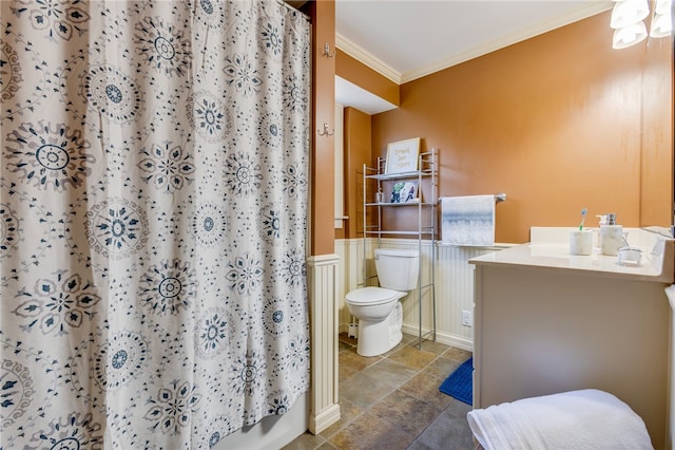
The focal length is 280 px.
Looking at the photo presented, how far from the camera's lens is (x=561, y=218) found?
1.95m

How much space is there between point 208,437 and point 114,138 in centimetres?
112

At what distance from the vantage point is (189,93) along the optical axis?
1.06 m

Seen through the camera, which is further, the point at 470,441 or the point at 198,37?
the point at 470,441

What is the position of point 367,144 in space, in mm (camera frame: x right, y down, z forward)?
(316, -848, 2949)

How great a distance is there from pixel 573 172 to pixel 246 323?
7.40 ft

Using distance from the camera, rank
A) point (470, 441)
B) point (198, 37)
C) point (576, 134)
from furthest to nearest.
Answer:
point (576, 134), point (470, 441), point (198, 37)

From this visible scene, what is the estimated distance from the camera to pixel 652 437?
0.84 metres

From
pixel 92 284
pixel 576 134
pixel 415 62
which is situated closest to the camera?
pixel 92 284

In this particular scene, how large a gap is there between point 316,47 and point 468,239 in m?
1.75

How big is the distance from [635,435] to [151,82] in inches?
67.1

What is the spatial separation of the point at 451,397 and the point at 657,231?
4.28ft

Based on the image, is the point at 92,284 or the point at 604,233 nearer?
the point at 92,284

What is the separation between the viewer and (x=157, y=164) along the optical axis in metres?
0.98

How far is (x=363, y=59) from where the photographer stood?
7.82ft

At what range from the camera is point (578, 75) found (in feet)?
6.21

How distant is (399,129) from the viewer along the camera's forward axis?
277cm

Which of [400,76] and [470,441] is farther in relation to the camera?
[400,76]

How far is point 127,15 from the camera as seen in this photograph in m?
0.93

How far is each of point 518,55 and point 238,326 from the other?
8.67ft

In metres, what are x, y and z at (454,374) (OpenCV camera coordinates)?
(0.81, 1.04, 1.95)

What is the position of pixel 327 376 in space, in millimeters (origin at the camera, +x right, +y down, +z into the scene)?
(-53, 808, 1498)

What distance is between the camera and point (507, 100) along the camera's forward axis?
2.18m
